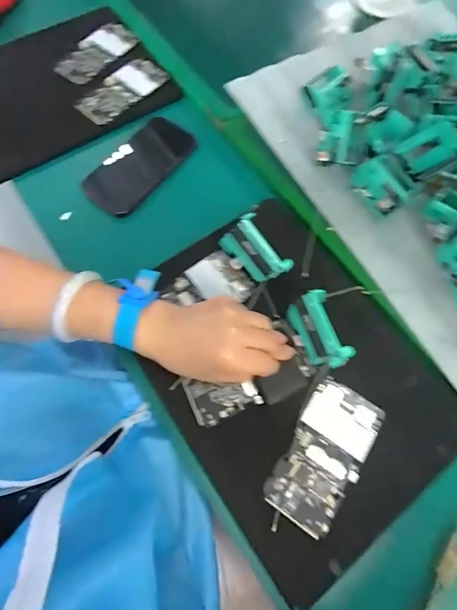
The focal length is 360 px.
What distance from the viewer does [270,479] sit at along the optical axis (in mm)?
352

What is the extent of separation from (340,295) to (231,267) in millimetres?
128

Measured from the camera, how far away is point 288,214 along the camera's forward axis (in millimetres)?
437

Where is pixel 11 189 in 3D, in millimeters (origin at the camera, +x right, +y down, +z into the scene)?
(-271, -149, 444)

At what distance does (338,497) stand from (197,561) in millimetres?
143

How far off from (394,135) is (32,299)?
0.461m

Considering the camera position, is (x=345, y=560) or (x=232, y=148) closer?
(x=345, y=560)

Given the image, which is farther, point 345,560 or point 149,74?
point 149,74

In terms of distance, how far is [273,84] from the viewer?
0.503 meters

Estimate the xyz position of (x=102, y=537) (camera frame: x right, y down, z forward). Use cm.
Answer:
(-8.4, 15.3, 26.0)

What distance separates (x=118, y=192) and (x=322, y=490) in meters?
0.416

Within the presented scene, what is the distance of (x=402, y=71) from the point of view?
42.0 centimetres

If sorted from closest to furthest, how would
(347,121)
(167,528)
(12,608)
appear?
(12,608)
(167,528)
(347,121)

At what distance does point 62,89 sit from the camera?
488 millimetres

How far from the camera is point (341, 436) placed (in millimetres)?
361

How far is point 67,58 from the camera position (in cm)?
48.0

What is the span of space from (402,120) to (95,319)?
451 millimetres

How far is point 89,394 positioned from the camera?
1.201ft

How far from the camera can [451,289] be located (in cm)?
39.2

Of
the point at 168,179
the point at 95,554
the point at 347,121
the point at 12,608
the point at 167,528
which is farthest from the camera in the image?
the point at 168,179

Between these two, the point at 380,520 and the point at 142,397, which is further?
the point at 142,397

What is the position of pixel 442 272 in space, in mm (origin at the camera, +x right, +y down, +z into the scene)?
(244, -40, 397)

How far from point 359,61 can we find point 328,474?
1.713 ft
